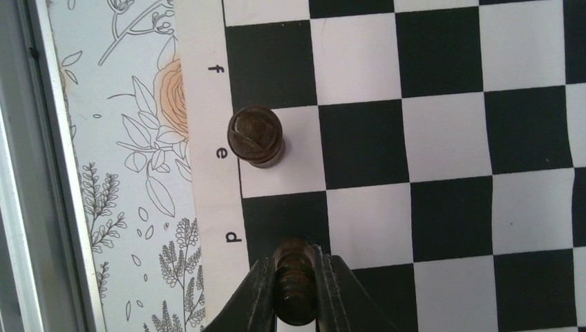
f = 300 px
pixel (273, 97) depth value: 5.1 inches
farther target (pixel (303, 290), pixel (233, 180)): Pixel (233, 180)
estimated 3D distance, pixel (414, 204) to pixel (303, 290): 3.2 inches
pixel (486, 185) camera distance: 5.2 inches
